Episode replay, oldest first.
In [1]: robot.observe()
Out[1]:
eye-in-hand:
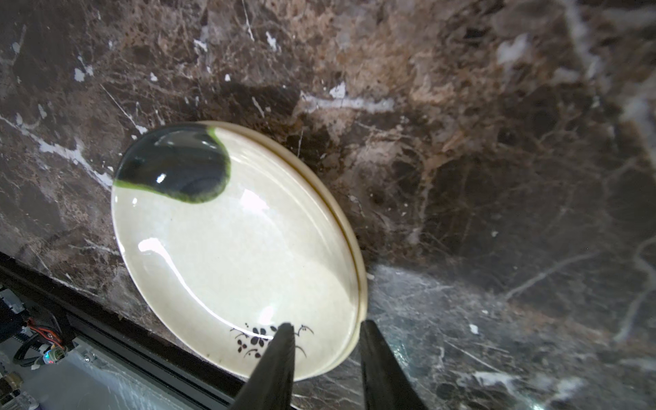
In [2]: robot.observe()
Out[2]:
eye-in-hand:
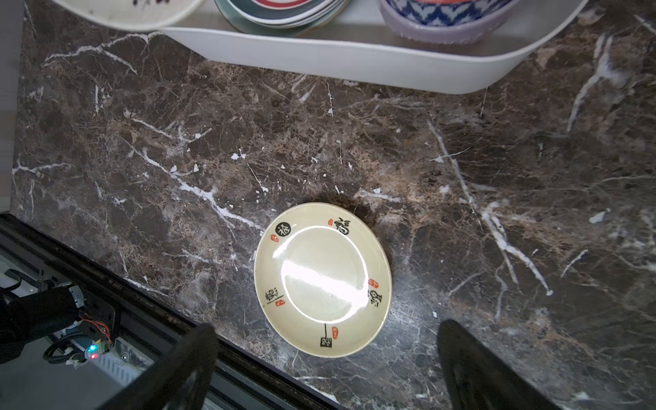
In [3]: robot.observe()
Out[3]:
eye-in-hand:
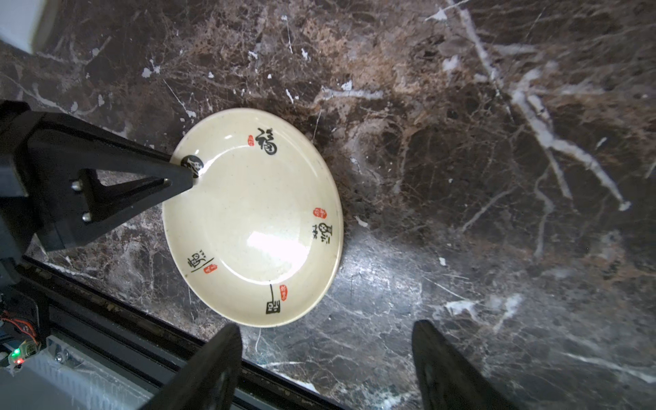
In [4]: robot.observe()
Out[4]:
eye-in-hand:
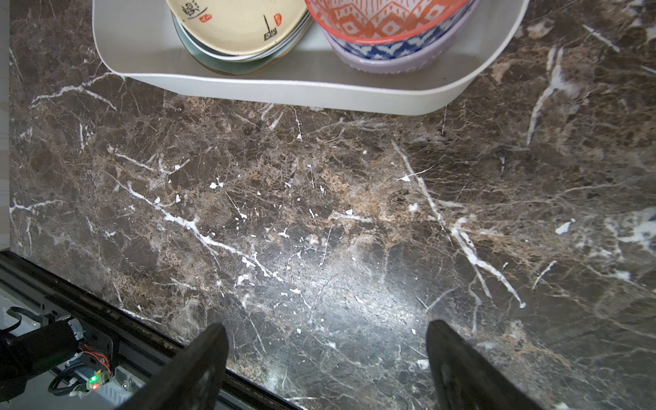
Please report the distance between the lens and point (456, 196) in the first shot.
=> approximately 9.7cm
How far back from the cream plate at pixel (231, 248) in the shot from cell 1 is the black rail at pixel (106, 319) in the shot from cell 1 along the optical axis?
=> approximately 12.4cm
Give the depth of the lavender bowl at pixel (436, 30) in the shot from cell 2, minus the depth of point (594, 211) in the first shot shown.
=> 6.7cm
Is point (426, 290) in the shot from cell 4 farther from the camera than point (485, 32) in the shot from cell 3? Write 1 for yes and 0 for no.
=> 1
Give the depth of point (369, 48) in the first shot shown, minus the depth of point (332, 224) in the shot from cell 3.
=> -6.4cm
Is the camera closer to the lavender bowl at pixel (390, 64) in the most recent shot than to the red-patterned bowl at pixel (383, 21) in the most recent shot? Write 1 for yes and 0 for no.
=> 1
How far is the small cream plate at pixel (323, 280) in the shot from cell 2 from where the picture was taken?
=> approximately 25.0cm
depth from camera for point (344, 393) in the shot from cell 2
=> approximately 25.5cm
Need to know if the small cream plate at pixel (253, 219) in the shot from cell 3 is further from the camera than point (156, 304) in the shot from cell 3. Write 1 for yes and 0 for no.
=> 0
